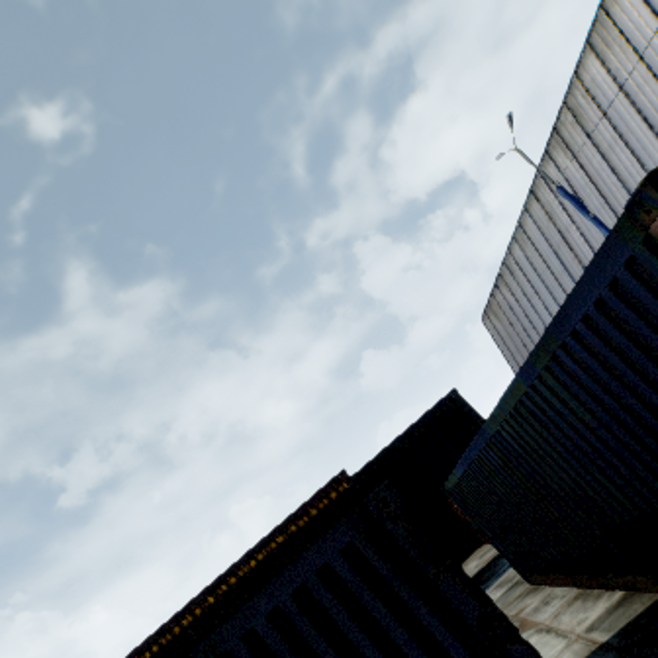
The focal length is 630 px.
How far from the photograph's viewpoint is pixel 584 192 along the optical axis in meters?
27.5

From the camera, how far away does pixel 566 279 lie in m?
32.0

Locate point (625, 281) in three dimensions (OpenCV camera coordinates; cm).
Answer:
(197, -28, 413)

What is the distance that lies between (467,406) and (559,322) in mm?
19795

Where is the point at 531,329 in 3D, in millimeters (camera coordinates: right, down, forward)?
(12715, 346, 38715)

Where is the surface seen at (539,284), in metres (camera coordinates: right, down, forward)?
(11.86, -2.16, 35.16)

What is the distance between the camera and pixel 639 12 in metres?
20.9

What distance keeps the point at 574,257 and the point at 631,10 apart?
447 inches

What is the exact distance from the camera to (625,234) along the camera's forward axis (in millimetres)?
3849

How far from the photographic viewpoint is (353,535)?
5.62 meters

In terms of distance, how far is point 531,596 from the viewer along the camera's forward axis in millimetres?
12310

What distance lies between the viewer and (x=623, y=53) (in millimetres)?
22236

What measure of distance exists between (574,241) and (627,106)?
786cm

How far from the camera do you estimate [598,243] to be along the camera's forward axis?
1104 inches

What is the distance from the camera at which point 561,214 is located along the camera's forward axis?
3003 centimetres
